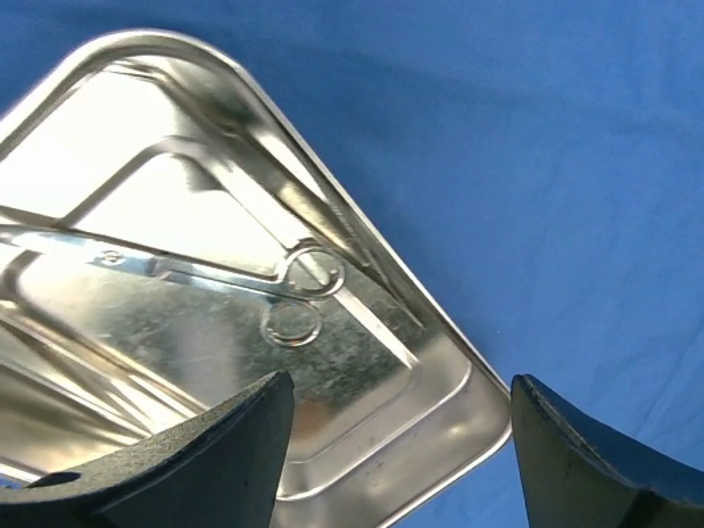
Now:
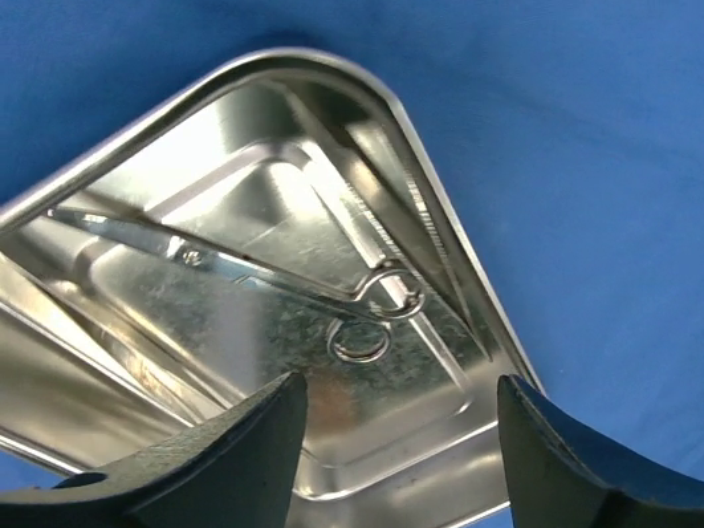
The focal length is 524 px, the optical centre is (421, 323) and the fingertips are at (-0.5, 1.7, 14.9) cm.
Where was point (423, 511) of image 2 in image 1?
[392, 491]
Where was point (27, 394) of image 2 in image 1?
out of view
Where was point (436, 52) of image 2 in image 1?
[294, 33]
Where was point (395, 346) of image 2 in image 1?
[328, 325]
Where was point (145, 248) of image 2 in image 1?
[65, 256]
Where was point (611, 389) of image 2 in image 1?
[555, 345]
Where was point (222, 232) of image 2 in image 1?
[135, 231]
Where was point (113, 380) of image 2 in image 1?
[58, 392]
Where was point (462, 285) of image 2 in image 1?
[375, 258]
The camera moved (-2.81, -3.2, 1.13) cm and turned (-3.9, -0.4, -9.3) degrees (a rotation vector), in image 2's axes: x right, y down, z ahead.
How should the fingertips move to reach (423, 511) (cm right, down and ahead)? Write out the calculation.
Match in image 1: (392, 491)
Lens distortion: small
Corrected for the turn = (392, 491) rotated by (3.9, 0.4, 9.3) degrees = (373, 446)
Parallax in y = 446 − 511 = -65 px
Pixels from centre = 446 − 323 = 123 px
Depth = (focal length × move down − pixels from centre × move ahead) ÷ parallax = (524 × (-3.2) − 123 × 1.13) ÷ (-65) = (-1676.8 − 138.99) ÷ (-65) = -1815.79 ÷ (-65) = 27.9 cm
Right of the camera = (x − centre x) × depth ÷ focal length = (423 − 421) × 27.9 ÷ 524 = 0.1 cm
Down from the camera = (y − centre y) × depth ÷ focal length = (511 − 323) × 27.9 ÷ 524 = 10.0 cm
From the fingertips = (right, down, depth) − fingertips = (0.1, 10.0, 27.9) − (-0.5, 1.7, 14.9) = (0.6, 8.3, 13.0) cm
Between the fingers? no
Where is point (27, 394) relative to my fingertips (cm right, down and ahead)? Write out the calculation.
Match in image 1: out of view, so can't triangulate
Depth ≈ 17.0 cm
Right of the camera ≈ -13.0 cm
Down from the camera ≈ 2.4 cm
From the fingertips = (right, down, depth) − fingertips = (-13.0, 2.4, 17.0) − (-0.5, 1.7, 14.9) = (-12.5, 0.7, 2.1) cm
Between the fingers? no
